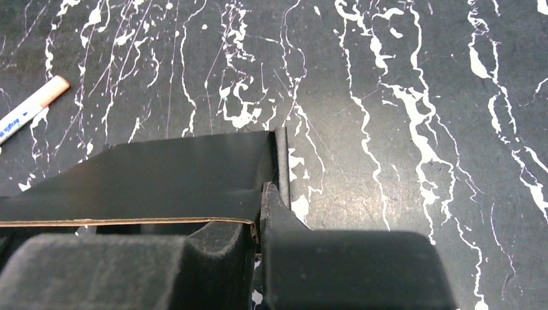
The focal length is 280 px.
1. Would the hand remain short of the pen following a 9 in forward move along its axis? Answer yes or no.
No
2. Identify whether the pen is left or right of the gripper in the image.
left
